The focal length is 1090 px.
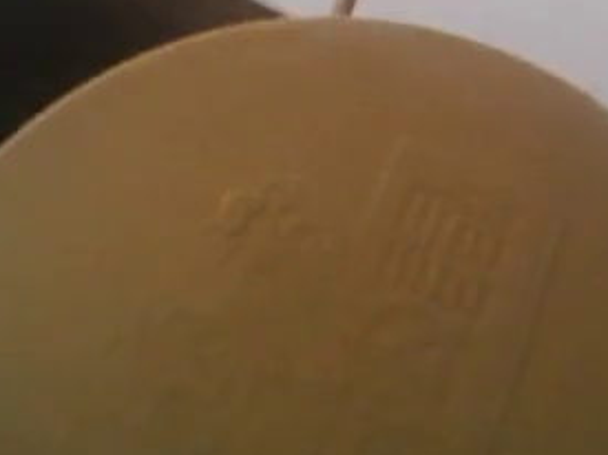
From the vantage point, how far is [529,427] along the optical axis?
0.255 feet

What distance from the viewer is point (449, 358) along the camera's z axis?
0.08 meters

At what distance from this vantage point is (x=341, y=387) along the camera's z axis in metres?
0.08

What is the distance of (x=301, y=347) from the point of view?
7.8 cm

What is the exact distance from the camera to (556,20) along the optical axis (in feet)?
1.54

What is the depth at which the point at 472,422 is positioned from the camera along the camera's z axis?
3.03 inches

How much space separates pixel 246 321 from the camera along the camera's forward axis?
3.11 inches

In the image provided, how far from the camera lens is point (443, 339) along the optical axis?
0.261 feet
